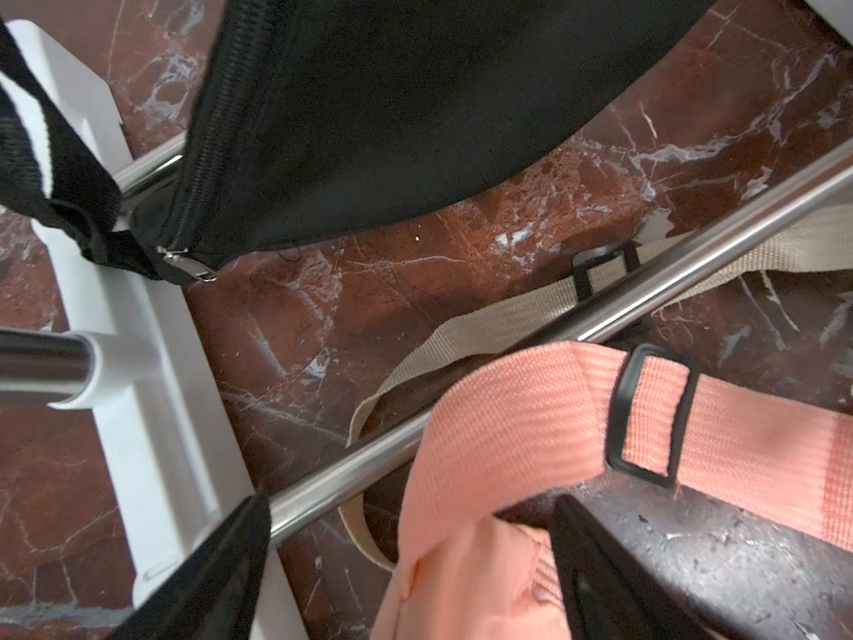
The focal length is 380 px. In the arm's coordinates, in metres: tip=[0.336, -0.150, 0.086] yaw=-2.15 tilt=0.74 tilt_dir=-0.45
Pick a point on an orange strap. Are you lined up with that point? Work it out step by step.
Orange strap: pixel (849, 479)
Where the gripper would land, going straight down: (413, 507)
Gap right in the image ≈ 0.147 m
Gap up in the image ≈ 0.002 m
Image right, in the arm's axes = (cos(yaw), sin(yaw)) = (cos(-2.15), sin(-2.15)) = (-0.547, -0.837)
Image up, in the arm's axes = (-sin(yaw), cos(yaw)) = (0.837, -0.547)
Move = gap right × image right + gap up × image up = 0.147 × (-0.547, -0.837) + 0.002 × (0.837, -0.547) = (-0.079, -0.124) m
Goal = tip + move = (0.336, -0.150) + (-0.079, -0.124) = (0.257, -0.274) m
Distance to move = √((-0.079)² + (-0.124)²) = 0.147 m
Lined up (within 0.02 m)? 0.147 ≥ 0.02, so no
